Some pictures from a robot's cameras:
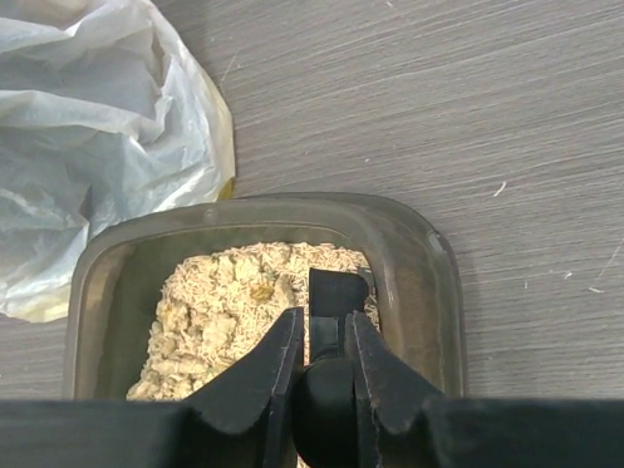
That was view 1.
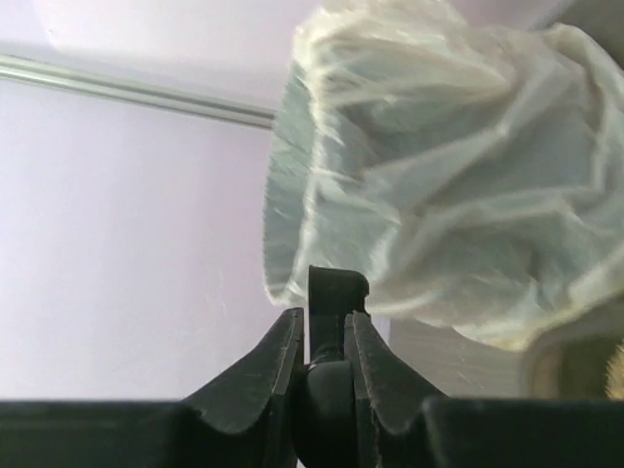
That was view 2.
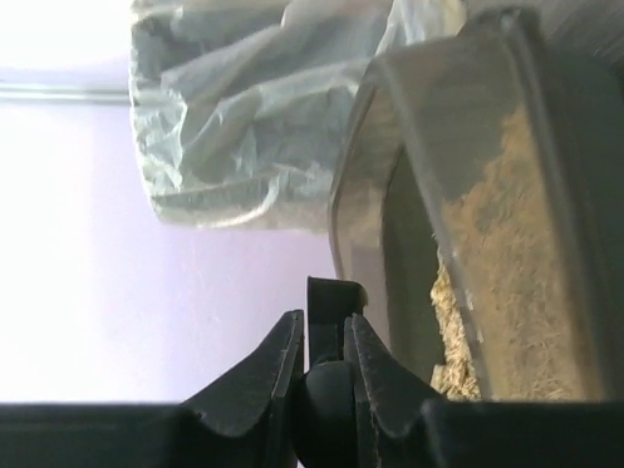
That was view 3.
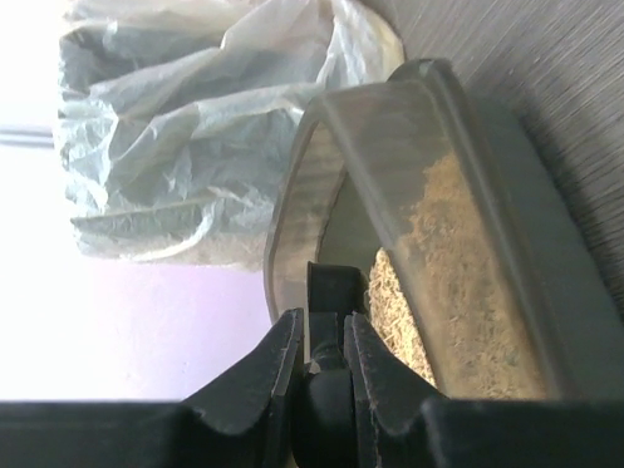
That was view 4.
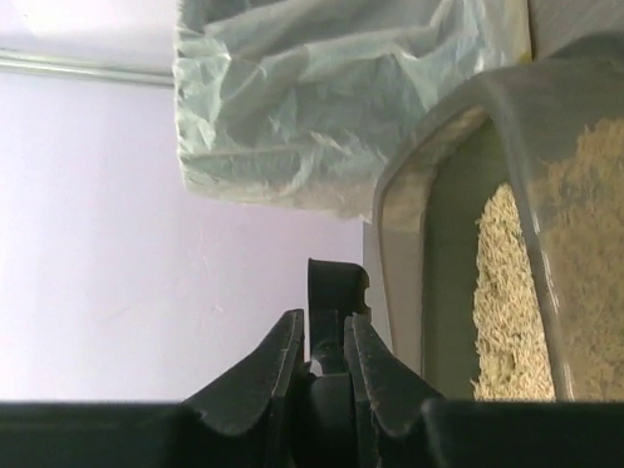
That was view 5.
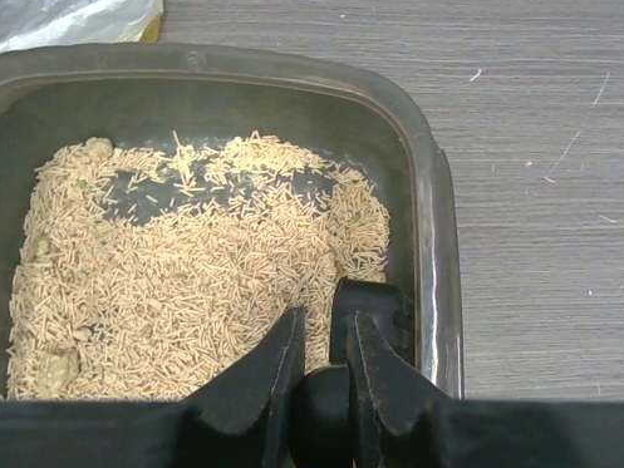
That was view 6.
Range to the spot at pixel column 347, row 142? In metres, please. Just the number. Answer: 0.316
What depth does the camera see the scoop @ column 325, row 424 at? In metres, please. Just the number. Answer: 0.096
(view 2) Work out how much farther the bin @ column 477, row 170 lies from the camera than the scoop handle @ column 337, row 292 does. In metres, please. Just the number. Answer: 0.149
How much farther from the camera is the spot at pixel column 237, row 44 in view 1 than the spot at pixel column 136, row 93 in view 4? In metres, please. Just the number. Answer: 0.084
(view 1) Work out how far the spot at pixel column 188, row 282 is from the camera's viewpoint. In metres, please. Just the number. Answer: 0.387
